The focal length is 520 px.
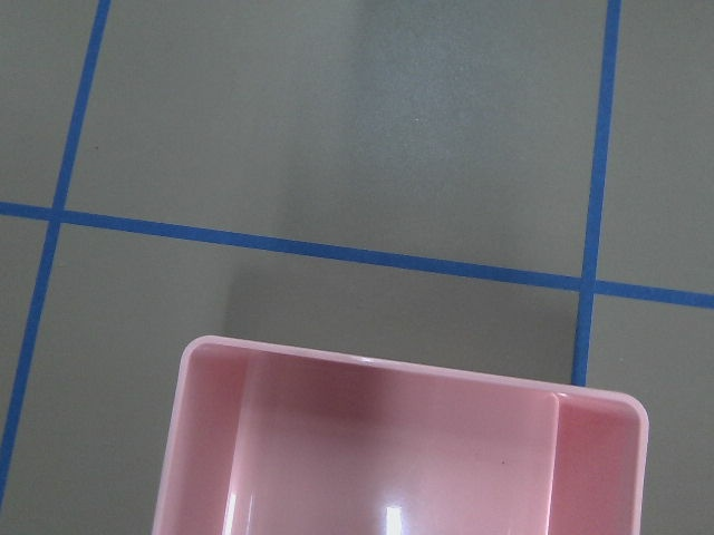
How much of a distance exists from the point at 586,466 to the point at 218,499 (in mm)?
239

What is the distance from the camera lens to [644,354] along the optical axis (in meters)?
0.37

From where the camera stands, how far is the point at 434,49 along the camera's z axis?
40.0 cm

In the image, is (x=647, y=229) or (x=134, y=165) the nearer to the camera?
(x=647, y=229)

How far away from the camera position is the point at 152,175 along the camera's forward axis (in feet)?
1.31

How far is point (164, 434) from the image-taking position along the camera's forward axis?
37.6 centimetres

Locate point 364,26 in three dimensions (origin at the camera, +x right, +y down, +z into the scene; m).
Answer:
(0.005, -0.189, 0.405)

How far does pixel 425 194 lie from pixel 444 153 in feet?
0.12

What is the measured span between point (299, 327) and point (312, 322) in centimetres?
1.0

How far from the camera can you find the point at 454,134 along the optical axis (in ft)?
1.28

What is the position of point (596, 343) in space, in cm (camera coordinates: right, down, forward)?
(17.0, 5.6, 36.9)

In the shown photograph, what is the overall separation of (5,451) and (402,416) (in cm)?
29.5

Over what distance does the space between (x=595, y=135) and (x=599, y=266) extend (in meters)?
0.10

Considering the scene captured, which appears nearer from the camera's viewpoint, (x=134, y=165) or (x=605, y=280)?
(x=605, y=280)

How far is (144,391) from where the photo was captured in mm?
381

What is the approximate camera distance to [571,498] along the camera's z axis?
33.1cm

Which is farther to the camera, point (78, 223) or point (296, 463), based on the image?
point (78, 223)

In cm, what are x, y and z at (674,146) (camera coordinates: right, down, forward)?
(23.5, -8.9, 38.2)

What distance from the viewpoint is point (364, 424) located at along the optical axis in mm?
367

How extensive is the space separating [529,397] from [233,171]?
0.900 ft

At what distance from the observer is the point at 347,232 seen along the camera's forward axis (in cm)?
38.7
